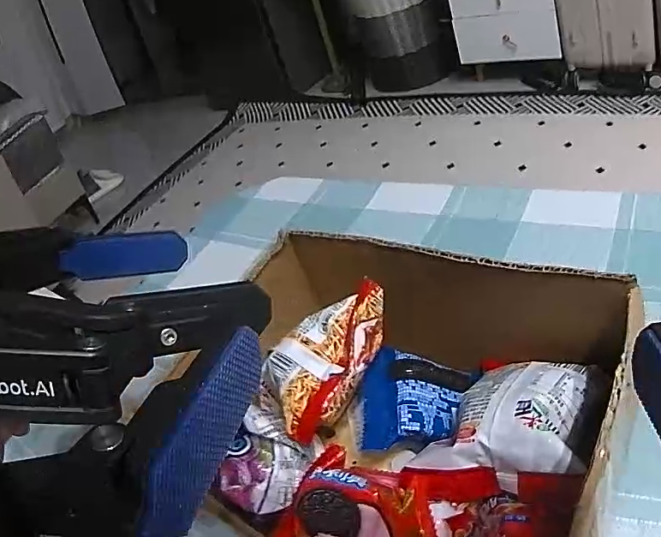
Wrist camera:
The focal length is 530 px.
In camera coordinates, the spot at column 359, row 275 has a depth of 29.1 centimeters.
Measured point to point, the spot at column 413, row 107 and the spot at column 656, row 158 are 84.5 centimeters apart.
Between the spot at column 385, row 110 and the spot at column 511, row 286, the one more in the foreground is the spot at column 511, row 286.
The spot at column 413, row 107 sits 169.4 centimeters from the camera.
